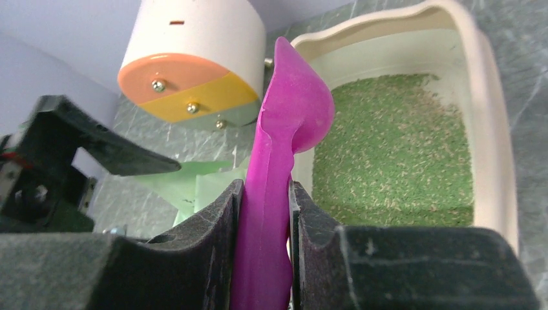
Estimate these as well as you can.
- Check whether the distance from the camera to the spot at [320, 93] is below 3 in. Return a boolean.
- False
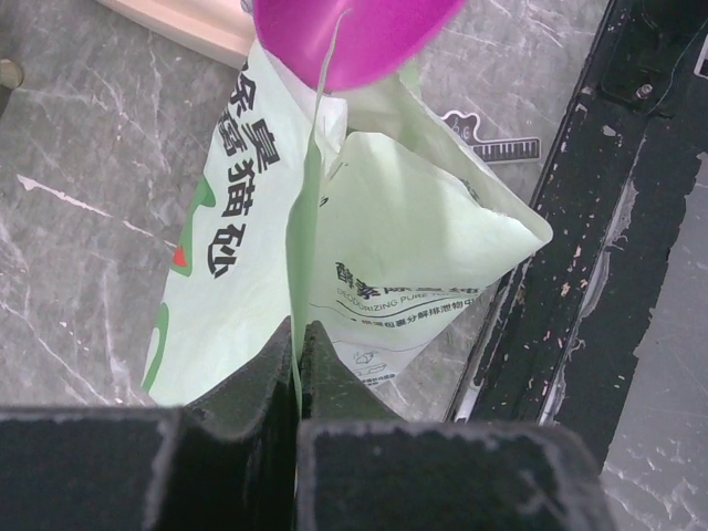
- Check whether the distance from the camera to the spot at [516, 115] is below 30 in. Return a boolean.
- True
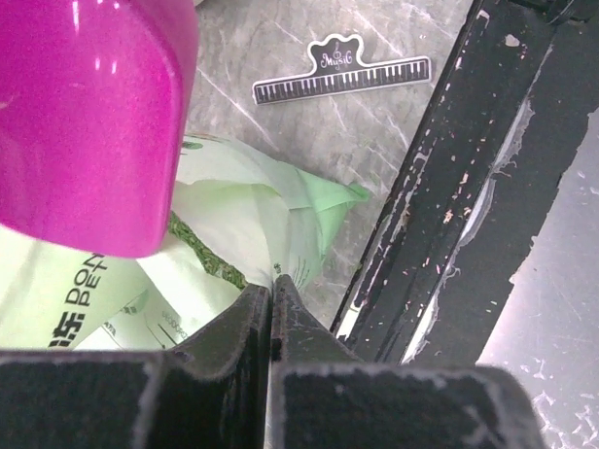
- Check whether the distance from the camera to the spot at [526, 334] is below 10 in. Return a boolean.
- False
